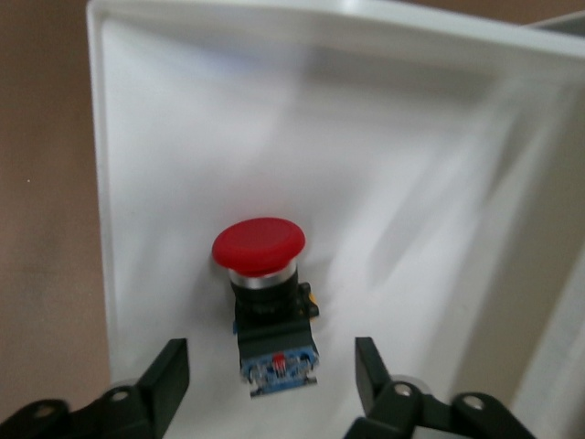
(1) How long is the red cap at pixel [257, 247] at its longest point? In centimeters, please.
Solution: I'd put the red cap at pixel [257, 247] at 3.9 cm.
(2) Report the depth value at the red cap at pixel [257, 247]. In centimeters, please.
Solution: 14.9 cm.
